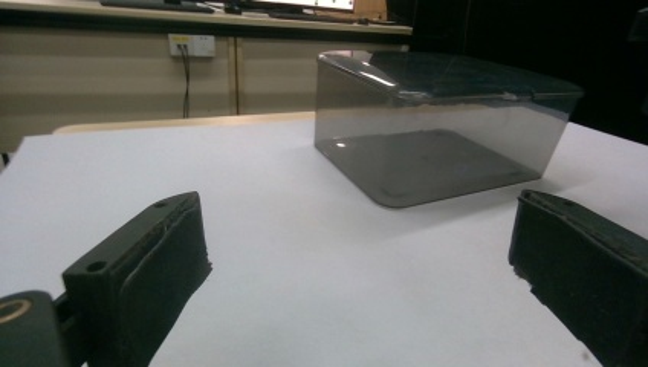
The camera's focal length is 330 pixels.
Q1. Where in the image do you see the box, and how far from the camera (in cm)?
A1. (436, 133), 26.2 centimeters

